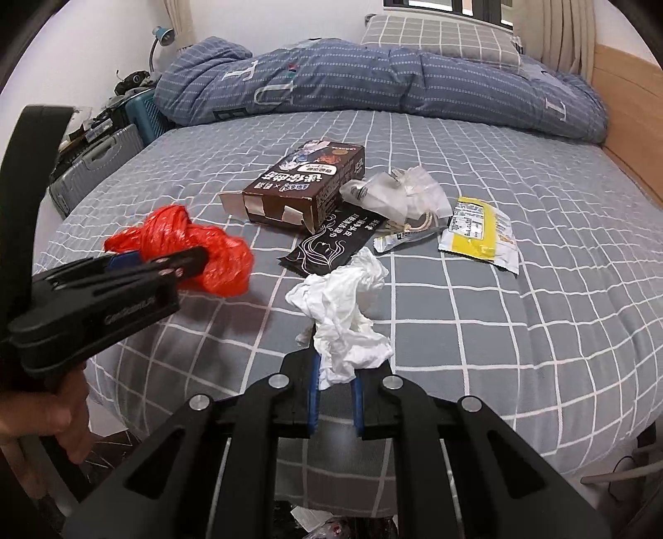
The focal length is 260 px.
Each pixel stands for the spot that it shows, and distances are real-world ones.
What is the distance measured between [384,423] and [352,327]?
47 millimetres

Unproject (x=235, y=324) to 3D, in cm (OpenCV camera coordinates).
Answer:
(-8.2, 4.3, 19.0)

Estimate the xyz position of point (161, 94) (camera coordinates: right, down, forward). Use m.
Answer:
(-0.729, -0.725, 0.675)

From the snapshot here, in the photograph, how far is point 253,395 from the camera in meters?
0.066

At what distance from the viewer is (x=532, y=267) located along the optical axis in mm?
211

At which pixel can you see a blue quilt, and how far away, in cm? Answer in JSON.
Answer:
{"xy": [373, 78], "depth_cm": 57.9}

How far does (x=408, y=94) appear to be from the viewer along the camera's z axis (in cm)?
60.2

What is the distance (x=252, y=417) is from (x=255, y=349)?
123mm

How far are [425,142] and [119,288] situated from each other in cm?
55.7

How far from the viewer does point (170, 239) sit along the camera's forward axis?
14.6 cm

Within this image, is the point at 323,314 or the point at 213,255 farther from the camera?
the point at 213,255

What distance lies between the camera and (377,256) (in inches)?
9.18

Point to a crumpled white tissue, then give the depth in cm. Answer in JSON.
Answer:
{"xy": [343, 307], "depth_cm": 10.5}

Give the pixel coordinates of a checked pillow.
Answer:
(439, 37)

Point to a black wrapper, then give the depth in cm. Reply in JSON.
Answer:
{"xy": [335, 240], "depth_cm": 24.6}

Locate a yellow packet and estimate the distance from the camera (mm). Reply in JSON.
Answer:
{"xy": [476, 231], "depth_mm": 233}

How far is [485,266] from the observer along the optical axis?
214 mm

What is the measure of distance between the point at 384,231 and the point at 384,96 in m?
0.599

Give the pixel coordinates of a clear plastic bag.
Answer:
[397, 194]

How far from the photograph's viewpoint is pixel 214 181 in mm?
375

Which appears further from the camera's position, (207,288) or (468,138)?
(468,138)

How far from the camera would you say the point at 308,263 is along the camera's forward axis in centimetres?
23.1

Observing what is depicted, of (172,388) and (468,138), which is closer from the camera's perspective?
(172,388)
